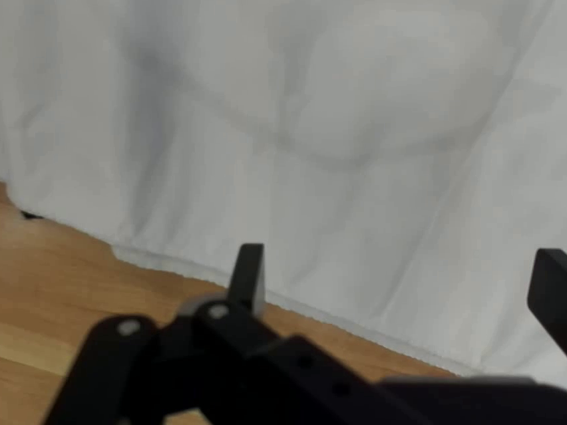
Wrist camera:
- Can you measure the white cloth @ (365, 198) to point (140, 257)? Give it in cm.
= 11.9
- What's the distance from my viewpoint to point (261, 159)? Give it in cm.
= 23.1
- Is the separation between point (131, 44) and the camera under 54 centimeters? (Y/N)
= Y
- Find the distance between the white cloth @ (365, 198) and the camera. Give it in cm.
= 23.3
- Point (76, 58) — depth? Give it in cm.
= 22.0
- I'd like the distance from the camera to point (140, 257). Give it in cm.
= 25.7
